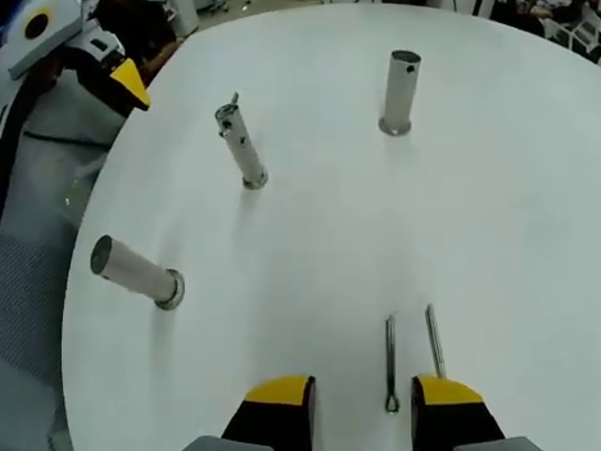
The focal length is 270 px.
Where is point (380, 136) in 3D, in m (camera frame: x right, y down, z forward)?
(0.057, -0.068, 0.191)

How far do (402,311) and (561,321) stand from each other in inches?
4.45

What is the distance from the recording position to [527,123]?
7.26 inches

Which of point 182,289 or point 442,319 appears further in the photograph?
point 182,289

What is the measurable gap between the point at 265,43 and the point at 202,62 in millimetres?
90

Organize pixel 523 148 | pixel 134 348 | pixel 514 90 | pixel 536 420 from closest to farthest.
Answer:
1. pixel 536 420
2. pixel 134 348
3. pixel 523 148
4. pixel 514 90

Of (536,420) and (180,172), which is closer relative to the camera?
(536,420)

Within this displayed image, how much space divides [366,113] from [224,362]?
20.5cm

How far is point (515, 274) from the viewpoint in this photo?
0.415 feet

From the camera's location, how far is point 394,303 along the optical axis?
0.134 metres

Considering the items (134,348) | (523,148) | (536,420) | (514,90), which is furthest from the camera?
(514,90)

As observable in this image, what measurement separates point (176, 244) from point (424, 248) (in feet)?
0.527

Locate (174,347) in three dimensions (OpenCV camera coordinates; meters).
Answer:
(-0.081, 0.070, 0.143)

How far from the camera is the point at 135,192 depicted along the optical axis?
0.212m

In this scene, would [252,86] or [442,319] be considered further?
[252,86]

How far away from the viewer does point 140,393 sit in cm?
13.1

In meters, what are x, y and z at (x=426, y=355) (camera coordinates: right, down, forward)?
(0.063, 0.066, 0.118)

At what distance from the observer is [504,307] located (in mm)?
119

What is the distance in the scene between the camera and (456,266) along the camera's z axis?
13.7 cm

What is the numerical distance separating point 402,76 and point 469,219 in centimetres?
10.2

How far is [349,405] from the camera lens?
0.113m

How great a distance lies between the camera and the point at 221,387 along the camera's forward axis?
0.128 meters

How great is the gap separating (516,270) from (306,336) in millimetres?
134
